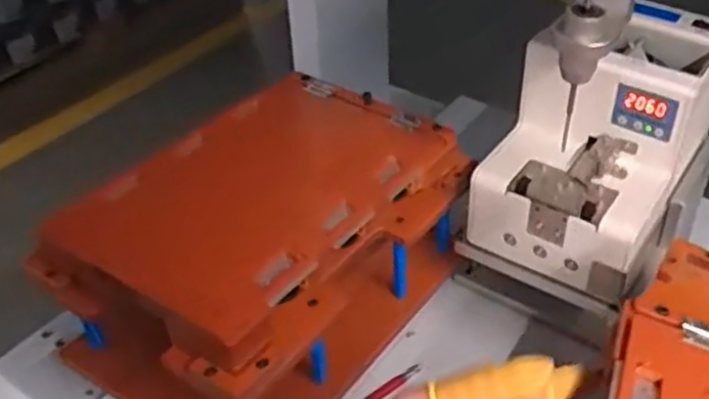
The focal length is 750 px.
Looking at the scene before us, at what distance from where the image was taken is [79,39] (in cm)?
219.0

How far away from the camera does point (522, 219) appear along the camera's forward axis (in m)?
0.54

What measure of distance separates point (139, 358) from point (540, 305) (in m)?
0.32

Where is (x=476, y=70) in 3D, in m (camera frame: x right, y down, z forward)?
(0.151, -0.159, 0.906)

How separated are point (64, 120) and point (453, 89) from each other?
147.9cm

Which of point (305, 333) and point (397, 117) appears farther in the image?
point (397, 117)

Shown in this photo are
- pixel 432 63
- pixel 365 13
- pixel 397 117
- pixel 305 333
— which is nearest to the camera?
pixel 305 333

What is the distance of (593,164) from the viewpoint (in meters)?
0.52

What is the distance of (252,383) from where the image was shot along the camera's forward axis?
446 millimetres

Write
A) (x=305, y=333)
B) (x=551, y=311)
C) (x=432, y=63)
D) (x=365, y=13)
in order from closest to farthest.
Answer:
(x=305, y=333), (x=551, y=311), (x=365, y=13), (x=432, y=63)

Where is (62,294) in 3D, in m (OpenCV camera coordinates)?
(-0.182, 0.060, 0.510)

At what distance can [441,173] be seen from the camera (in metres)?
0.57

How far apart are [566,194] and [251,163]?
22.8 cm

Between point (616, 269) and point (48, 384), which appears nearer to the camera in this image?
point (616, 269)

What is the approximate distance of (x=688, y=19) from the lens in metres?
0.56

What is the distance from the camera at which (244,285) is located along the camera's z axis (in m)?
0.45

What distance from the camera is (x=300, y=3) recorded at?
73.6 centimetres

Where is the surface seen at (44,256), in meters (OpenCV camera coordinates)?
(-0.194, 0.036, 0.512)

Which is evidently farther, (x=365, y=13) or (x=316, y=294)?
(x=365, y=13)

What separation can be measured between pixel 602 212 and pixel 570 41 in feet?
0.44

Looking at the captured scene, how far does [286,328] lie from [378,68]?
0.47 metres

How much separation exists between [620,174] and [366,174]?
0.19 m

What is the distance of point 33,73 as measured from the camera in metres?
2.15
